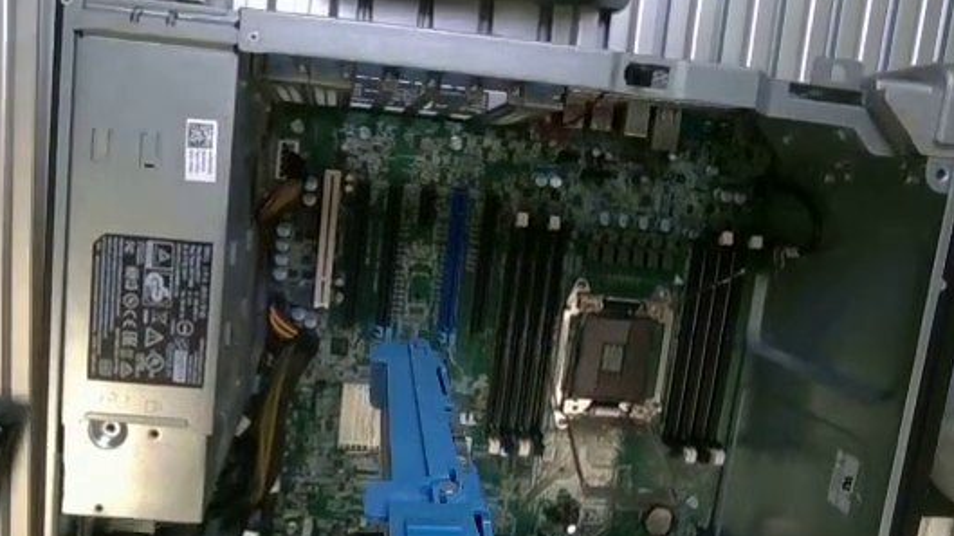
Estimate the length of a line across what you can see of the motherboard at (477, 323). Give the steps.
Actual span: about 31.9 cm
Opposite edges: (271, 315), (741, 334)
Span in the image = sqrt((741 - 271)^2 + (334 - 315)^2) = 470 px
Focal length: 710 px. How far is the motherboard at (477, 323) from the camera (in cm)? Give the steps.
Depth = focal length * actual span / span in the image = 710 * 31.9 / 470 = 48.2 cm
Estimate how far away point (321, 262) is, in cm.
44.6
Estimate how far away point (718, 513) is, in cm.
50.2
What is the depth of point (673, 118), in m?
0.44
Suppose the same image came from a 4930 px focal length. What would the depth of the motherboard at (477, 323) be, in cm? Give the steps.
Depth = focal length * actual span / span in the image = 4930 * 31.9 / 470 = 334.6 cm
